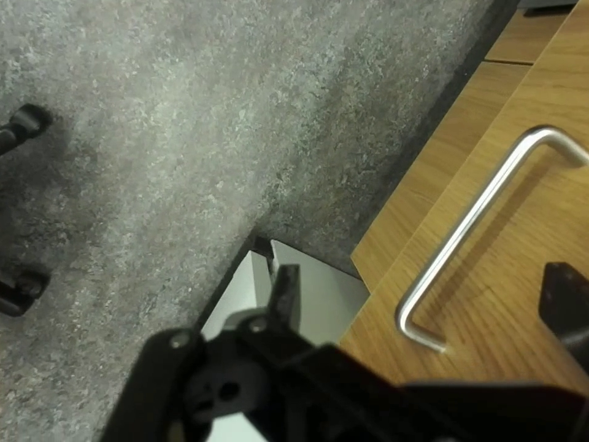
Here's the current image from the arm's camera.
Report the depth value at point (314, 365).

That's 0.09m.

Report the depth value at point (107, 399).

That's 1.16m.

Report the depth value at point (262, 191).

That's 0.99m.

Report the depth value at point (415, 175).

That's 0.84m.

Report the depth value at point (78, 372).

That's 1.12m.

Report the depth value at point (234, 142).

That's 0.95m.

